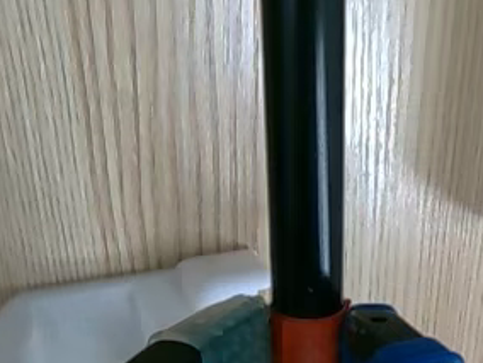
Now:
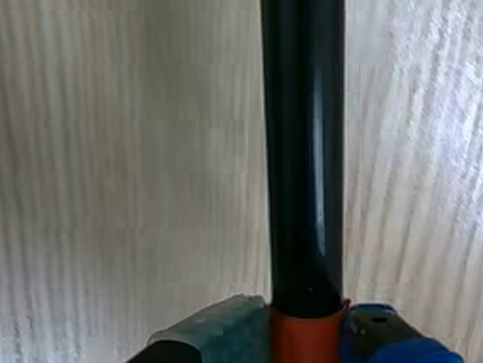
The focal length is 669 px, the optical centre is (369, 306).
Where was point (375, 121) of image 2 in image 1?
out of view
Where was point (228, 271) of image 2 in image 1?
out of view
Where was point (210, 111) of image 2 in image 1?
out of view
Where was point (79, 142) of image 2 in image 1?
out of view
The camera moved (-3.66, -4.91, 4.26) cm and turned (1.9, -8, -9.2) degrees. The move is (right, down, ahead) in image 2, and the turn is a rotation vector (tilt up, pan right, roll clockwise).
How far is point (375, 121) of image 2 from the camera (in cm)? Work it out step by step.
Match in image 1: out of view, so can't triangulate
Depth ≈ 13.6 cm
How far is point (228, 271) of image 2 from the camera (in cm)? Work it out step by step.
Match in image 1: out of view, so can't triangulate
Depth ≈ 14.3 cm
